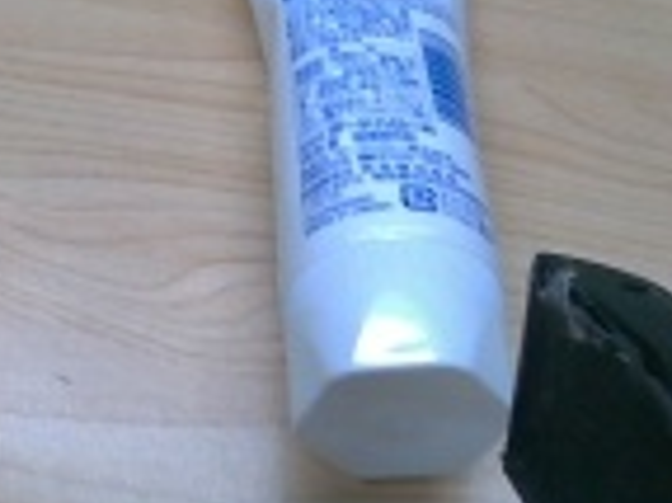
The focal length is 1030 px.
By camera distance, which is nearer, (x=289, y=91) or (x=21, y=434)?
(x=21, y=434)

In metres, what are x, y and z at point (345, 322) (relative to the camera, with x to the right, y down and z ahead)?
(0.001, 0.011, 0.166)

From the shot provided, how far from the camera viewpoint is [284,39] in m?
0.222

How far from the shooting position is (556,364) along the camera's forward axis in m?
0.099

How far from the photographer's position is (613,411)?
0.298ft

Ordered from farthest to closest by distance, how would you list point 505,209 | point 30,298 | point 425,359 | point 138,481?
point 505,209
point 30,298
point 138,481
point 425,359

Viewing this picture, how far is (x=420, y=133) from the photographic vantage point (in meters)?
0.193

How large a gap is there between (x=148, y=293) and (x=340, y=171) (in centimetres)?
5.3

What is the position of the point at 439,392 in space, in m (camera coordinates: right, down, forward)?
(0.015, 0.022, 0.165)

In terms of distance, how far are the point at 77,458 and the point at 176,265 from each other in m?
0.048

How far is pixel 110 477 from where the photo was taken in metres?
0.186

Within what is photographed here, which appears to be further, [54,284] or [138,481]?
[54,284]

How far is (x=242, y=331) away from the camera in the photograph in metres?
0.207

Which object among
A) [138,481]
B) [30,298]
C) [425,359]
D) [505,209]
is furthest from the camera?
[505,209]

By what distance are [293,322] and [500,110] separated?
0.098m

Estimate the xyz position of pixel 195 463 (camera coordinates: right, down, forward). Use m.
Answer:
(-0.027, 0.040, 0.189)

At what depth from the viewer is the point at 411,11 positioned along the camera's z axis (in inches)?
8.95

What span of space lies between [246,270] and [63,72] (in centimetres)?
7.6

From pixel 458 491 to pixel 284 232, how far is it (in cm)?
5.7

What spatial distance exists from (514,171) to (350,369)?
93 mm

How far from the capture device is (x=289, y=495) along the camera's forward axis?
0.187 metres

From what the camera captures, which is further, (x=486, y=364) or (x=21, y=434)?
(x=21, y=434)

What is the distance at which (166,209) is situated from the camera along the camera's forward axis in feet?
0.738
